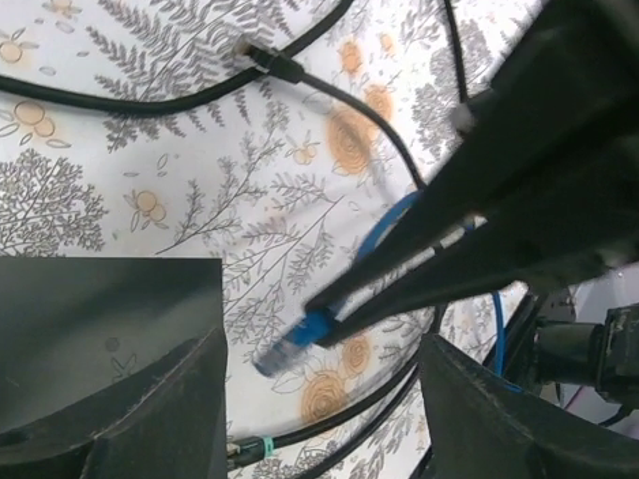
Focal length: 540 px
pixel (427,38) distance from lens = 43.2 centimetres.
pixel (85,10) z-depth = 24.2 centimetres.
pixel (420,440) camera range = 39.6 centimetres.
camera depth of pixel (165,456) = 9.3 centimetres.
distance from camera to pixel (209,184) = 28.1 centimetres.
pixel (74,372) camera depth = 20.2 centimetres.
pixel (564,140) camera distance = 12.7 centimetres.
